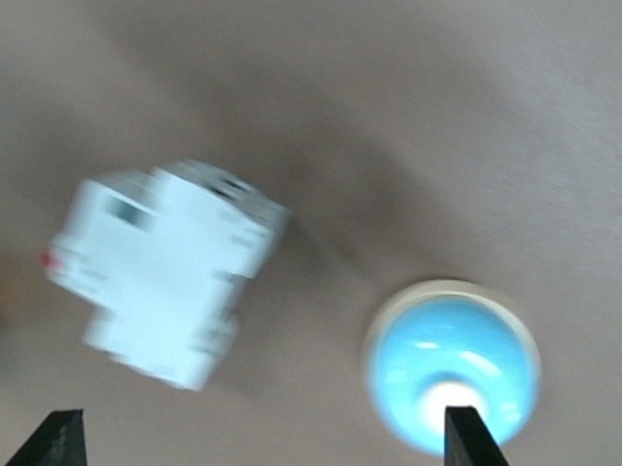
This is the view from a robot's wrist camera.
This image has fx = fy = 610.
In the real scene, the spot at pixel <196, 199> and the spot at pixel <370, 375> are separated by 10.5 centimeters, point to point.
The camera is separated from the spot at pixel <14, 205> by 26.6 centimeters.
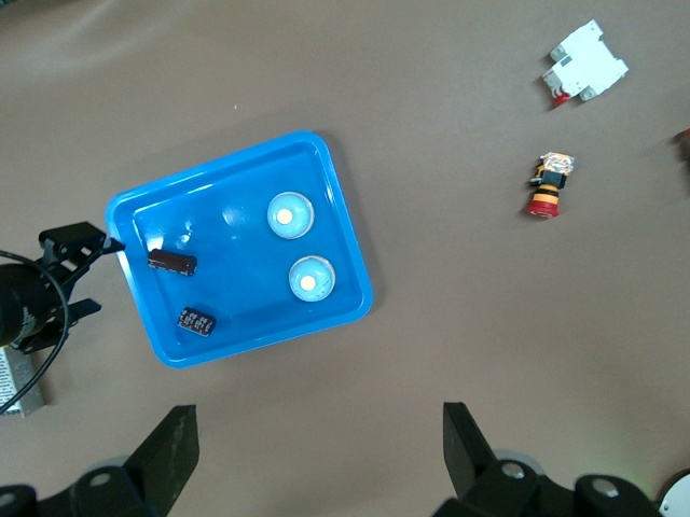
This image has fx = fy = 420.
In the real scene, the spot at pixel <337, 380> and the spot at pixel <548, 255> are separated by 34.5 centimeters, point to point.
The camera is separated from the spot at pixel <541, 302> by 57.2 centimeters.
